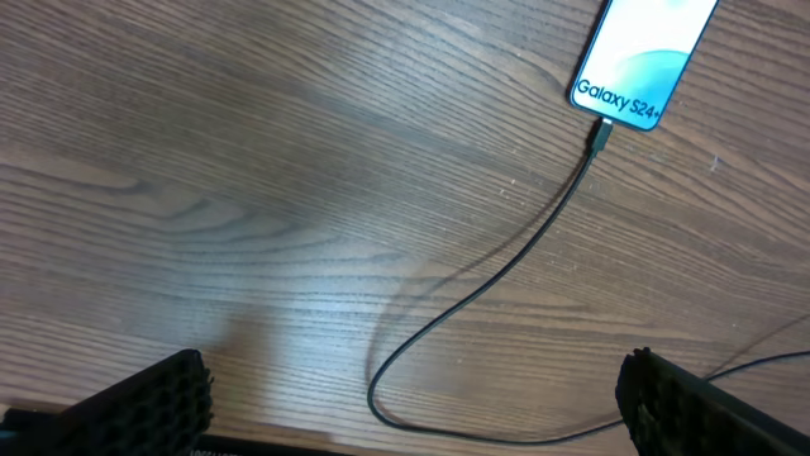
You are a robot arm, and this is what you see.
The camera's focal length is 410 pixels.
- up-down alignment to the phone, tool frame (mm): 70 up
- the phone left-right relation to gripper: right
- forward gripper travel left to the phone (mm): 231
